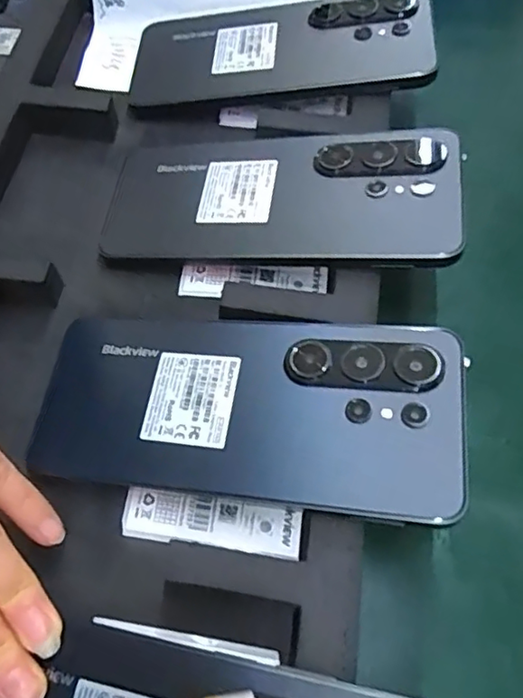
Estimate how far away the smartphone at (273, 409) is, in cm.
23.8
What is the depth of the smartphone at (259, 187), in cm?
29.0
